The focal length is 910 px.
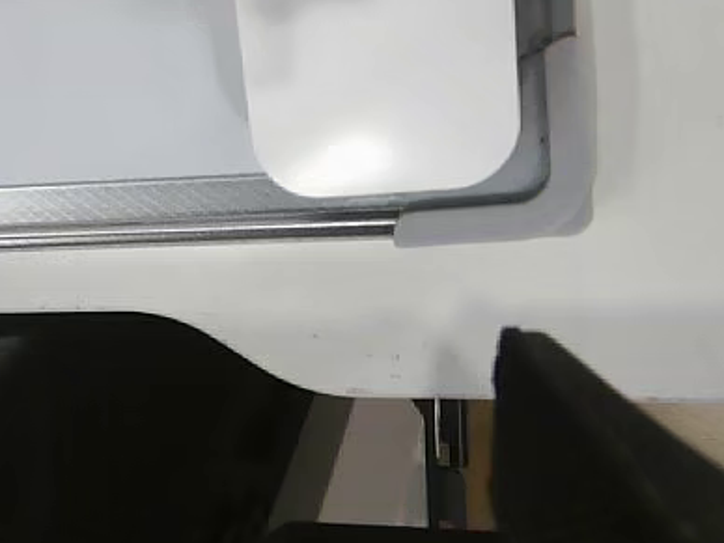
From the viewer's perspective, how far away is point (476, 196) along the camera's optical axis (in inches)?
9.02

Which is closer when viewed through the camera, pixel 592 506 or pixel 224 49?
pixel 592 506

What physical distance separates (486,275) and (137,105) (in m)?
0.10

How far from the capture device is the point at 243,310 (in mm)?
261

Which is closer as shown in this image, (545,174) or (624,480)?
(624,480)

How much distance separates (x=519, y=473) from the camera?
11.5 cm

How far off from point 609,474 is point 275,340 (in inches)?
6.99

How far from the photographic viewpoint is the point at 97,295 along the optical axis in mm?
264

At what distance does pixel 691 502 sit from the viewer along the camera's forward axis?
8.4 centimetres

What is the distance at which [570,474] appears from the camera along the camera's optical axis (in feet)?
0.33

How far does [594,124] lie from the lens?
234mm

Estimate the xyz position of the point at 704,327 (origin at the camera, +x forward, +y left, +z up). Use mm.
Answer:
(248, -87, -14)

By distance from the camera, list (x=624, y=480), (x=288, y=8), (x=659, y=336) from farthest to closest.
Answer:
(x=659, y=336) > (x=288, y=8) > (x=624, y=480)

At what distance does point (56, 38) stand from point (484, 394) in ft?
0.50

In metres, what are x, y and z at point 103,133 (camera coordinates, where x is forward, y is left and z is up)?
(0.246, 0.071, 0.038)

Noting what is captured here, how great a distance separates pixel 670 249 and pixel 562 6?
69mm

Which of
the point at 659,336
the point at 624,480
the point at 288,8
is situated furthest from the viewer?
the point at 659,336

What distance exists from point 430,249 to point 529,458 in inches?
5.58

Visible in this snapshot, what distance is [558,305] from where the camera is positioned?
0.823 feet

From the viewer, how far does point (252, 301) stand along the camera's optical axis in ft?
0.85

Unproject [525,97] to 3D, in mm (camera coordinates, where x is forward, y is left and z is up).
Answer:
(223, -39, 42)

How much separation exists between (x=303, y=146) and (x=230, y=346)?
0.08 metres

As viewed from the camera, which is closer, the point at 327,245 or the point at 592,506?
the point at 592,506
